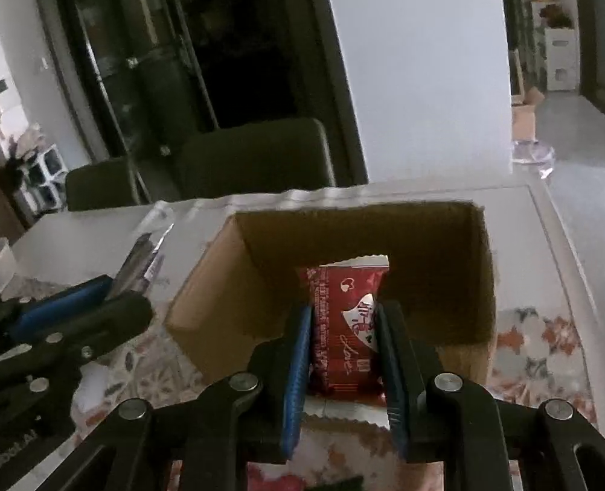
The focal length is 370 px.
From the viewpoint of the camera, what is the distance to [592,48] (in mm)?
2043

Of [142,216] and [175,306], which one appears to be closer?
[175,306]

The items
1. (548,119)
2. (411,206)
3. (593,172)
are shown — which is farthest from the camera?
(548,119)

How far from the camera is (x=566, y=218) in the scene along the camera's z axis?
1385mm

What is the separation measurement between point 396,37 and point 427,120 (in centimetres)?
33.4

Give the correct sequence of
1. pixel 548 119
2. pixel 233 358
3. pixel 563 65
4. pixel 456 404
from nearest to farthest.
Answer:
pixel 456 404 < pixel 233 358 < pixel 548 119 < pixel 563 65

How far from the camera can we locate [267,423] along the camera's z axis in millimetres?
72

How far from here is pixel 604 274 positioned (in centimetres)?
108.5

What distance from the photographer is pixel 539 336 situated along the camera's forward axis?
1.028ft

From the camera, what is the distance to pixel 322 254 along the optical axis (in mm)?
357

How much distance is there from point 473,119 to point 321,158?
823 millimetres

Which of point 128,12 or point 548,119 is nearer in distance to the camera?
point 128,12

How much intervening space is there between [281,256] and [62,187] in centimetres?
217.2

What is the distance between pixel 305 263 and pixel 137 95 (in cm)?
175.0

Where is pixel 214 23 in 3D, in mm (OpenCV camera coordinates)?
(-411, -946, 1377)

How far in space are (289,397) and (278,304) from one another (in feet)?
1.17

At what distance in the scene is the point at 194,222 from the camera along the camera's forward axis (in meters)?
0.71

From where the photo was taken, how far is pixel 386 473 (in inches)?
10.49

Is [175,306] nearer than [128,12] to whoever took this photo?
Yes

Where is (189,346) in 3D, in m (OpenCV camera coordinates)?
(-0.086, 0.077, 0.268)

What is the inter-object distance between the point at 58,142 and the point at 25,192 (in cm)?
42.4

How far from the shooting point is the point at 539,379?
0.918ft

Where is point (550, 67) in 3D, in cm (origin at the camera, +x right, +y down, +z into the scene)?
(213.4, -152.8, 243.6)
